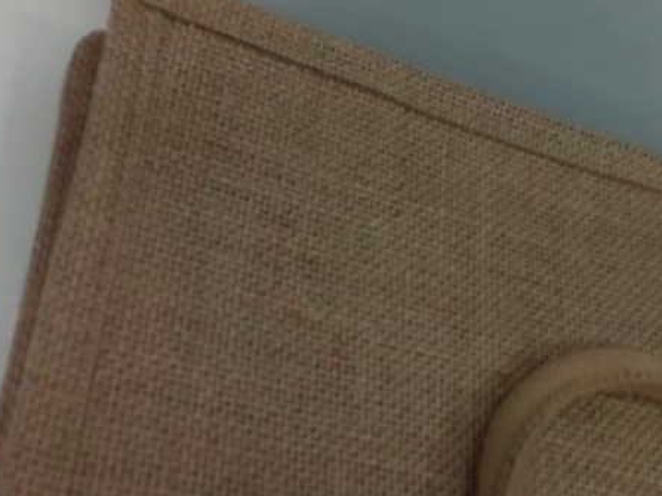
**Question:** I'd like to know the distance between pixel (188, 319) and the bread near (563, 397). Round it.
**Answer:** This photo doesn't show any bread.

**Question:** Does the photo show a handle? True or false?
**Answer:** true

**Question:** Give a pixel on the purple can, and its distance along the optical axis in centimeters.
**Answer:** I can't tell, because I don't see any purple can.

